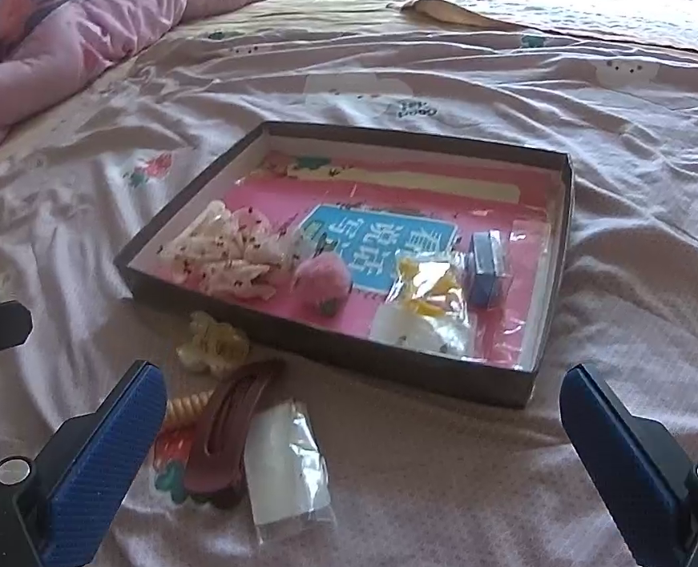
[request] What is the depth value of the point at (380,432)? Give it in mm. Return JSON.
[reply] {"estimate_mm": 260}
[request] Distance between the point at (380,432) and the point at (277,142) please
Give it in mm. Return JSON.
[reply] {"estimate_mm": 331}
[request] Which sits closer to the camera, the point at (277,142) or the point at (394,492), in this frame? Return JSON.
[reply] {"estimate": "point at (394,492)"}
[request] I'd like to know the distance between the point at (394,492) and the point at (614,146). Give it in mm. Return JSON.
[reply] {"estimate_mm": 394}
